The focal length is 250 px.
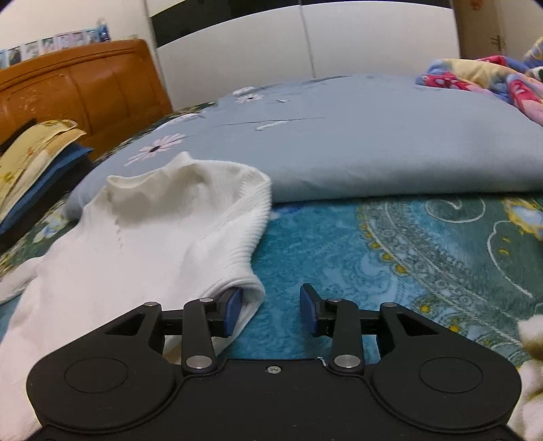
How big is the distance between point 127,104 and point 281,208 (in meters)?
1.260

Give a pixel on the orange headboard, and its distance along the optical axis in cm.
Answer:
(81, 88), 75.6 cm

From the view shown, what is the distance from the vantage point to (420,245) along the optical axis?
180 millimetres

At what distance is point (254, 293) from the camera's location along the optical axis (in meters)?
0.149

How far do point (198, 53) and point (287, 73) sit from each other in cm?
63.2

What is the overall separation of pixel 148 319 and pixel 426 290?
16.3cm

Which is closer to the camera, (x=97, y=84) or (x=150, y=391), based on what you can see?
(x=150, y=391)

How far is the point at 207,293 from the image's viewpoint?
0.127 meters

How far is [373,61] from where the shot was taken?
124.0 cm

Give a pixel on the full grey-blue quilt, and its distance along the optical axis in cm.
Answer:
(373, 142), 27.7 cm

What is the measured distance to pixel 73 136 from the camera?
554 mm

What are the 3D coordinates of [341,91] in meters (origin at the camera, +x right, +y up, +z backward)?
(0.185, 0.380, -0.621)

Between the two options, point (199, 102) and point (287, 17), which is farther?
point (199, 102)

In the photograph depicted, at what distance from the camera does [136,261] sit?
0.239 metres

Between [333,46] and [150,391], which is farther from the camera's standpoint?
[333,46]

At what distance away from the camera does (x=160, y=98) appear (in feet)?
4.261

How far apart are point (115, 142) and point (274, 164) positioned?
1.104 m

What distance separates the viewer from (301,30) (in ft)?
3.966

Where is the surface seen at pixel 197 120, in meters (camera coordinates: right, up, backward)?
(-0.209, 0.283, -0.609)
